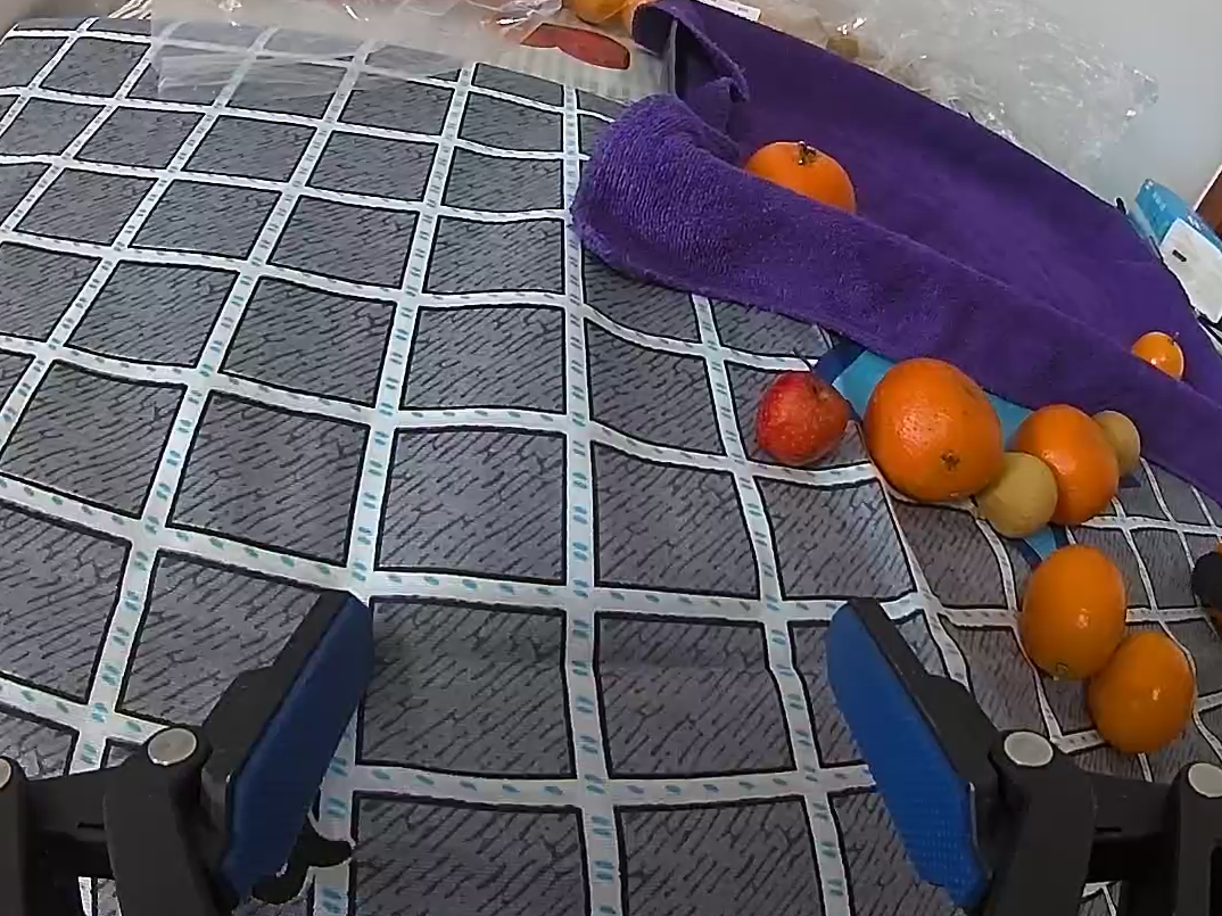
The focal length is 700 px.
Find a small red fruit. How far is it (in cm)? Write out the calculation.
Location: (804, 418)
Edges: (773, 459), (824, 382)
Size in the image = √((824 − 773)² + (459 − 382)²) = 92 px
Actual size ≈ 2.3 cm
Distance from the camera = focal length × actual size ÷ size in the image = 700 × 2.3 ÷ 92 = 17.5 cm
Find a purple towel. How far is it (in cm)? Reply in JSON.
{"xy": [1020, 305], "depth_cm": 20.1}
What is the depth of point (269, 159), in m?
0.19
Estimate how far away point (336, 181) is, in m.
0.19
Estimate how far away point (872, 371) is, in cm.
20.7
